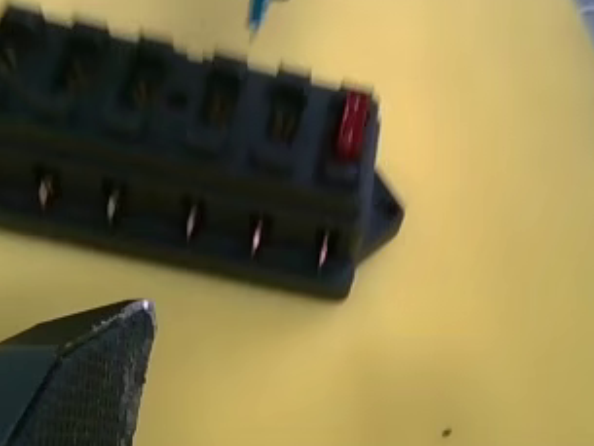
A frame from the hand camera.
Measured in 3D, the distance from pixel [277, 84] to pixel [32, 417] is 118mm.
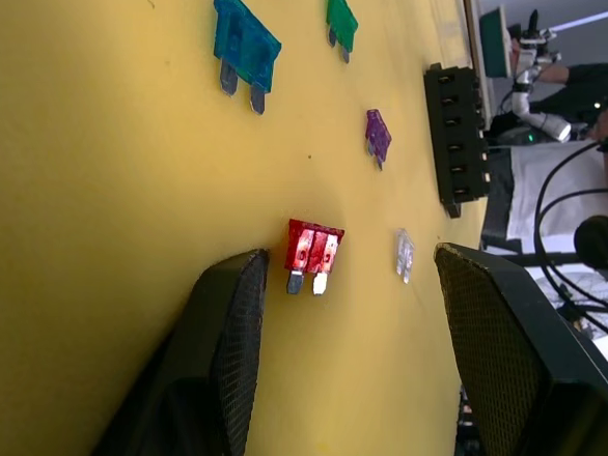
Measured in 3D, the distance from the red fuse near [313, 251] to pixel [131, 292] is 50mm.
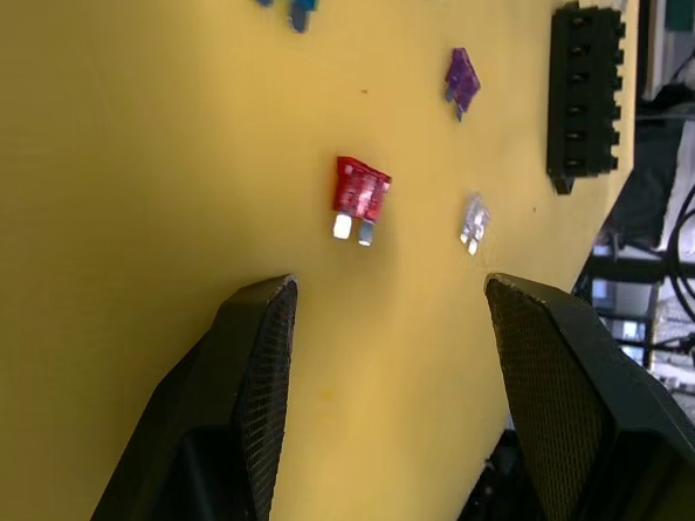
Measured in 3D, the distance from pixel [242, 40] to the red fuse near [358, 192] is 42mm.
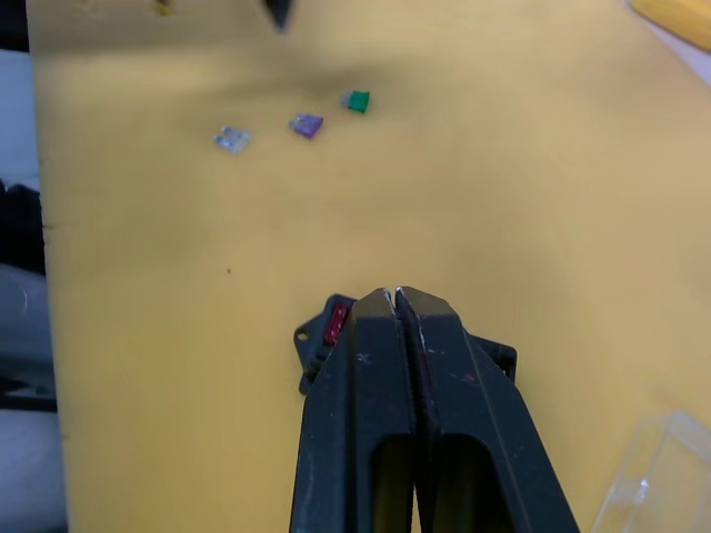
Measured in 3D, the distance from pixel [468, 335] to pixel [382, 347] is 15mm.
